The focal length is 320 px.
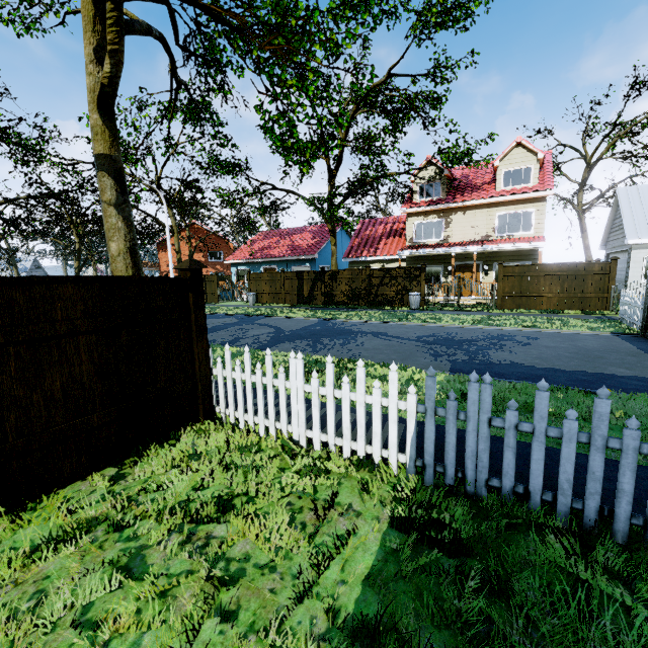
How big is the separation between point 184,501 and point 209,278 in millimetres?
26647

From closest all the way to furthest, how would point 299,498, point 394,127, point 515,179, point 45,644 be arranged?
point 45,644 → point 299,498 → point 515,179 → point 394,127

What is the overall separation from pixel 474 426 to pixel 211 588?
2.41m

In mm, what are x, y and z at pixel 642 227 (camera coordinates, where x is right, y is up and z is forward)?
(16708, 5073, 17000)

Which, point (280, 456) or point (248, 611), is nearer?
point (248, 611)

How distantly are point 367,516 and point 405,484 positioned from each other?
65 centimetres

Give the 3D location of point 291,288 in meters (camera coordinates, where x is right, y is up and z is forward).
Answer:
(-2.38, 2.60, 23.47)

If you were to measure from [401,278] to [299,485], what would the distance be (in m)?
17.3

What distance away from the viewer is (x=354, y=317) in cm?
1641

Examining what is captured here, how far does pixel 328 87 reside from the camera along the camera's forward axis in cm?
1295

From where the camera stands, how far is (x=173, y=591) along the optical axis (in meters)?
2.13

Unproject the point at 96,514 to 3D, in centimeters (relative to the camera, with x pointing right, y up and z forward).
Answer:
(-199, -167, 284)

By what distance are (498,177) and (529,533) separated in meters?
21.6

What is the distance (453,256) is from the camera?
19609 mm

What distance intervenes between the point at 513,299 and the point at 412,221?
894cm

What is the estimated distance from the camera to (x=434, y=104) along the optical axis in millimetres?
16172

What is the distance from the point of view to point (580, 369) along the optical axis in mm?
7293

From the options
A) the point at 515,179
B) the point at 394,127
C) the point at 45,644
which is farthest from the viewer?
the point at 394,127

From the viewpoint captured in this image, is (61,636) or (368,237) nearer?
(61,636)

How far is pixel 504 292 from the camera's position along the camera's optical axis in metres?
16.7

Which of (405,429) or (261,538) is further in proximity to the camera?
(405,429)

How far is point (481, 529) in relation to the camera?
2.57m

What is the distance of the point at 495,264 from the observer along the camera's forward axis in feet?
66.2
